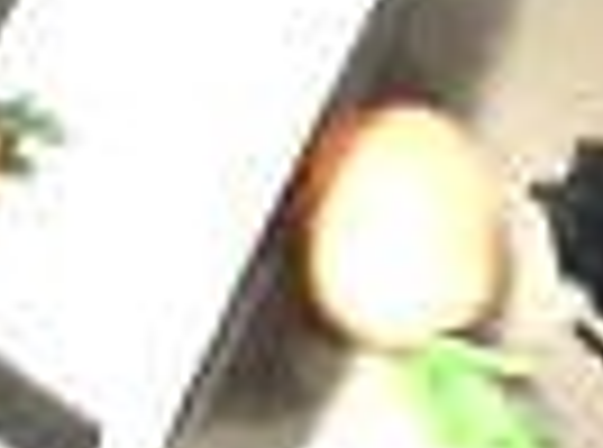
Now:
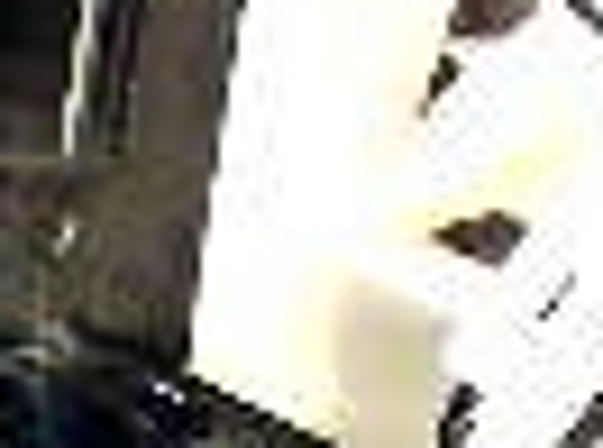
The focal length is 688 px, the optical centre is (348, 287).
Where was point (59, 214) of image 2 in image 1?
out of view
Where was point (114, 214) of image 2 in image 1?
out of view
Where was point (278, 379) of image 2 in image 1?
out of view
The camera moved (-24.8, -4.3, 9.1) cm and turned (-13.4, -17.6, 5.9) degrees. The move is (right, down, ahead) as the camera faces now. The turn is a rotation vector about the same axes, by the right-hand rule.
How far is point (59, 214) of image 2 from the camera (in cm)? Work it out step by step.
Match in image 1: out of view, so can't triangulate
Estimated depth ≈ 178.1 cm
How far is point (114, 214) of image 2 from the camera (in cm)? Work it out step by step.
Match in image 1: out of view, so can't triangulate
Estimated depth ≈ 165.5 cm
